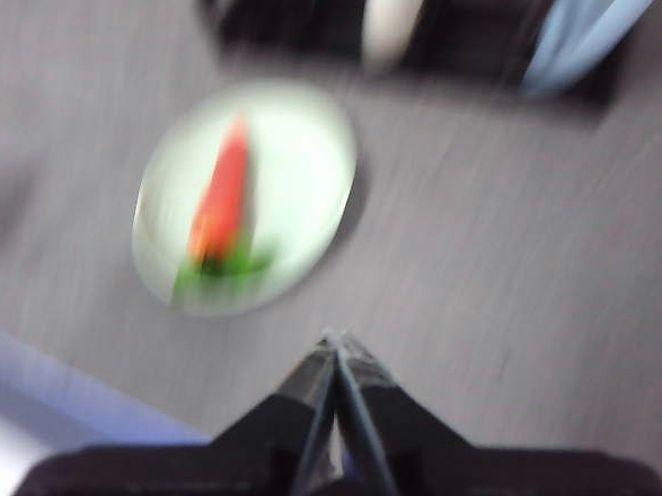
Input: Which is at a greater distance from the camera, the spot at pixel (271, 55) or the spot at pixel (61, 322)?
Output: The spot at pixel (271, 55)
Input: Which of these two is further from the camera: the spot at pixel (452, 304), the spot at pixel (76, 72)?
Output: The spot at pixel (76, 72)
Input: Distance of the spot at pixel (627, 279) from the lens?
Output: 36.5 cm
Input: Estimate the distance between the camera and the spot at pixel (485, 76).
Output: 45.9 cm
